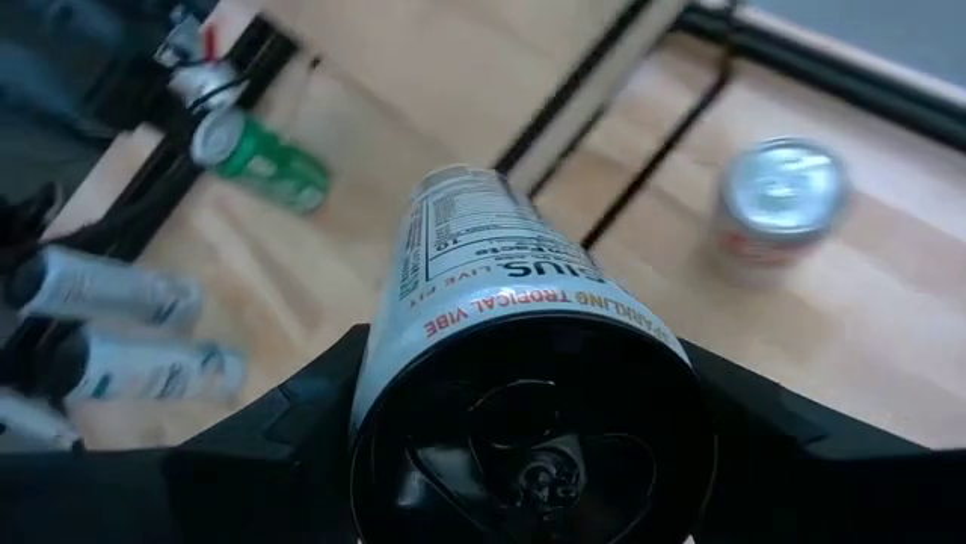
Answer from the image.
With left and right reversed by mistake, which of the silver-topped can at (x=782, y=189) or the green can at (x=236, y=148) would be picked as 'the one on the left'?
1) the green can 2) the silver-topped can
2)
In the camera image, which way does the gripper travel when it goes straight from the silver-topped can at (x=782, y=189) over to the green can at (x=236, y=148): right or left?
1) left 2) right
1)
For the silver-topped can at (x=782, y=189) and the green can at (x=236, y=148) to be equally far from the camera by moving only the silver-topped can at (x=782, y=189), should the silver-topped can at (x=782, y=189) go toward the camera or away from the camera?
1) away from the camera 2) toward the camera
1)
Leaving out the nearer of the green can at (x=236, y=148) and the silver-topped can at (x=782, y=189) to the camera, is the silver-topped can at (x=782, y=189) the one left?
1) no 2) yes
1)
